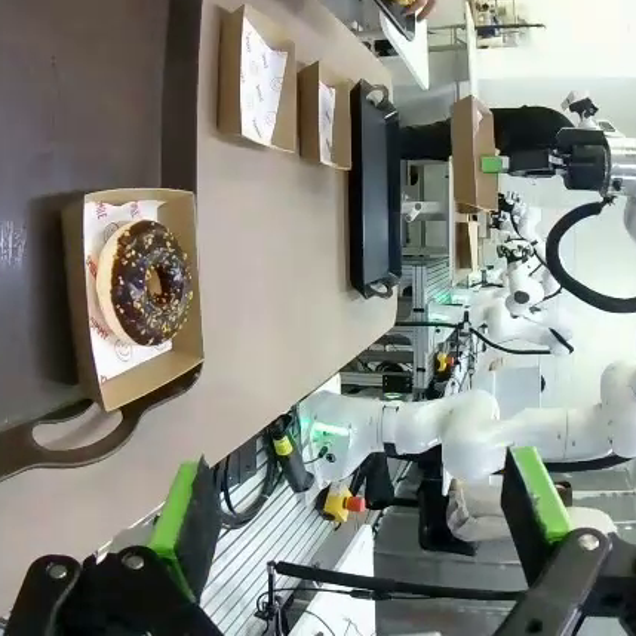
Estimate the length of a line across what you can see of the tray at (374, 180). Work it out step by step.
Actual span ≈ 40.1 cm
Opposite edges: (375, 86), (375, 295)
Apparent span = 295 - 86 = 209 px
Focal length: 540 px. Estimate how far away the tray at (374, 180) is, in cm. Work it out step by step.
Depth = focal length * actual span / apparent span = 540 * 40.1 / 209 = 103.6 cm
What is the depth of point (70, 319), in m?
0.333
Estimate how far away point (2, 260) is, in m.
0.276
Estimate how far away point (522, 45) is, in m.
3.978
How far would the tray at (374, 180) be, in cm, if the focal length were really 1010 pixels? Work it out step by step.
Depth = focal length * actual span / apparent span = 1010 * 40.1 / 209 = 193.8 cm
